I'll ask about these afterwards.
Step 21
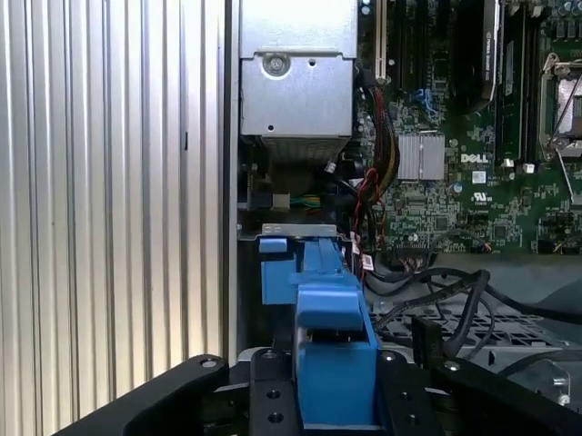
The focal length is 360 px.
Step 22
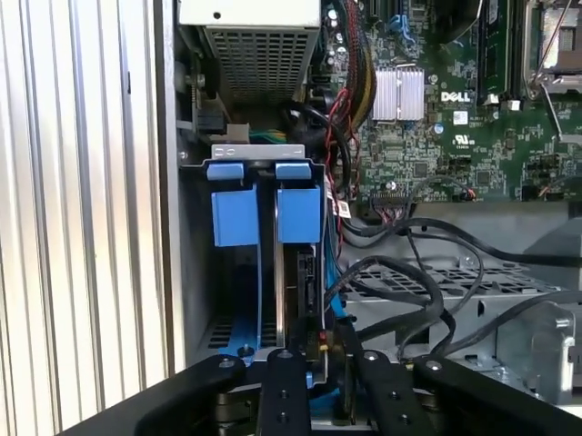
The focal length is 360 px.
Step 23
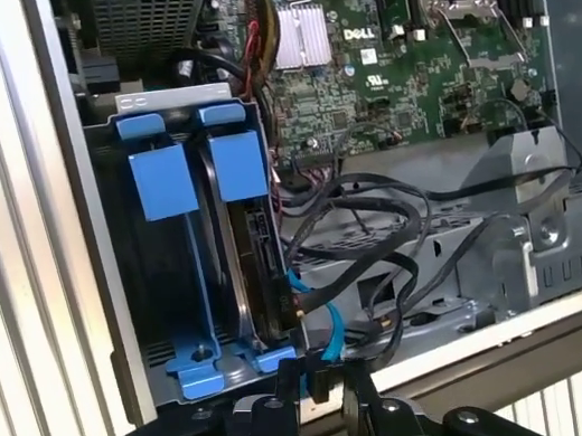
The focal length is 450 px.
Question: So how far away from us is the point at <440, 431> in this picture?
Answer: 9.6 centimetres

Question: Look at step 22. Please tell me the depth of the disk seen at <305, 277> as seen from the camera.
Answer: 18.1 centimetres

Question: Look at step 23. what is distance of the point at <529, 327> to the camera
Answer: 21.9 centimetres

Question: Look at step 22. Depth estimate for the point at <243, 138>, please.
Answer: 21.9 centimetres

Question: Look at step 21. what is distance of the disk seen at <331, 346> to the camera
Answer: 10.7 centimetres

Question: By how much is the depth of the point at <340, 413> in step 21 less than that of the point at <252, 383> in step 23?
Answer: 7.7 centimetres

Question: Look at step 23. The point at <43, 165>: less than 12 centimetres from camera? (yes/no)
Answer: No

